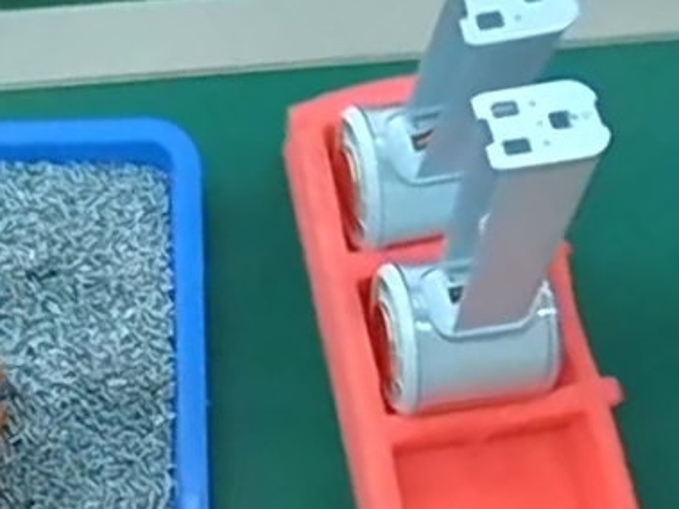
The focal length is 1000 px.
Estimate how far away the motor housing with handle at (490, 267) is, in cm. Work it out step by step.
Edge pixels: (515, 88), (445, 409)
True span ≈ 10.7 cm
Span in the image = √((515 − 445)² + (409 − 88)²) = 329 px
Depth = focal length × true span ÷ span in the image = 1000 × 10.7 ÷ 329 = 32.5 cm
